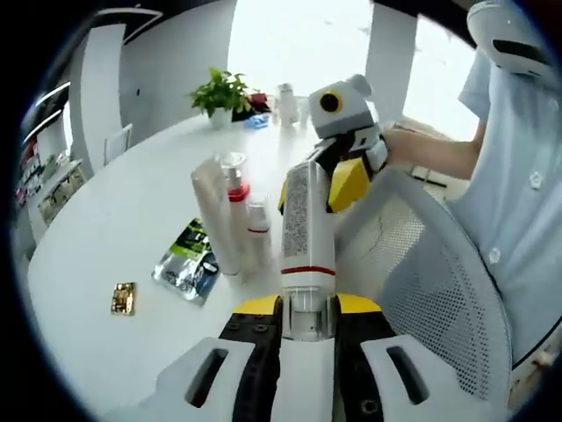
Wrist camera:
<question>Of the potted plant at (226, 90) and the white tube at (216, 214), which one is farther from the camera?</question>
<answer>The potted plant.</answer>
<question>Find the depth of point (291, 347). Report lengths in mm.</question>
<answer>About 191 millimeters.</answer>
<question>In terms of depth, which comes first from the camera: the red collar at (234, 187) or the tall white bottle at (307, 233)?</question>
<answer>The tall white bottle.</answer>
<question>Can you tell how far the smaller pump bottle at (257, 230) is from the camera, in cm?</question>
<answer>About 22.9 centimeters.</answer>
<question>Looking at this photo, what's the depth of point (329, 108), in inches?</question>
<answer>About 7.4 inches.</answer>
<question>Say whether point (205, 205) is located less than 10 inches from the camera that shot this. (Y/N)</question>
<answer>Y.</answer>
